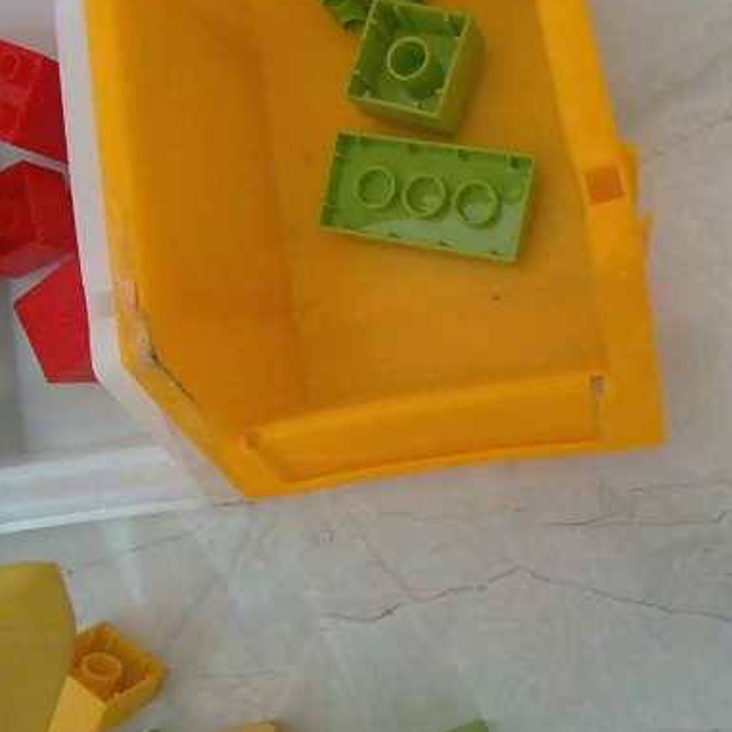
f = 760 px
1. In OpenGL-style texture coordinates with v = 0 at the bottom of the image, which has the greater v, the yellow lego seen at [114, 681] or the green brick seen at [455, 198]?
The green brick
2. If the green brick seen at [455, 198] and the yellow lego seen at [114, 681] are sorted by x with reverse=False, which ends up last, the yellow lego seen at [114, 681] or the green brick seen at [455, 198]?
The green brick
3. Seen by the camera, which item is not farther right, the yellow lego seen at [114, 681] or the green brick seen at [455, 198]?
The yellow lego
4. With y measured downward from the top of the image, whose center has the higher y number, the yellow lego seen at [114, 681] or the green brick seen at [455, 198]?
The yellow lego
